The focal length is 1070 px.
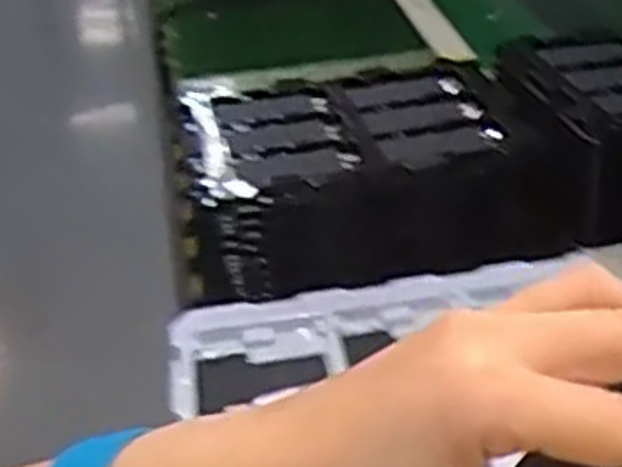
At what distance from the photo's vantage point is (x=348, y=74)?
102.3 centimetres

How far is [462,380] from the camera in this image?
0.837ft

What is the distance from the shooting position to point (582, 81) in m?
0.911

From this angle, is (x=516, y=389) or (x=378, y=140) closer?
(x=516, y=389)

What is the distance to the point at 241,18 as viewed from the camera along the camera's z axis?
4.917 feet

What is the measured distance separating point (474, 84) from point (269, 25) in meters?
0.587

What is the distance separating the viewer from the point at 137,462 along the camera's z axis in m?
0.294

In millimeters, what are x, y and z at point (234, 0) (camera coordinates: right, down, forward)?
(-99, -312, 1500)

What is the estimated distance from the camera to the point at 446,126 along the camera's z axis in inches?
35.59

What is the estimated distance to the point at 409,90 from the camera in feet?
3.198

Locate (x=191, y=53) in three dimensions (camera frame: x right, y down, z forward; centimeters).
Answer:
(-15.4, -23.6, 146.9)

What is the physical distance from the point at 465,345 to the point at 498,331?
14mm

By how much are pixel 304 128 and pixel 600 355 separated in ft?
2.218

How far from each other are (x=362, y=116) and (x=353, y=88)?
7.2cm

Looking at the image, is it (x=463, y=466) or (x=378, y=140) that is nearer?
(x=463, y=466)

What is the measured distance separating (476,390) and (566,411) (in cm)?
2.3

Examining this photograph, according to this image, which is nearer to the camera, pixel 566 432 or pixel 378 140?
pixel 566 432

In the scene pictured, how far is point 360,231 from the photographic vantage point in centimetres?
85.7

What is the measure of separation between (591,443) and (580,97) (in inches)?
25.81

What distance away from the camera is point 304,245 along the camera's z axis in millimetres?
848

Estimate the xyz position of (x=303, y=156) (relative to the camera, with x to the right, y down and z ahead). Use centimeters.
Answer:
(-0.5, -6.1, 86.7)
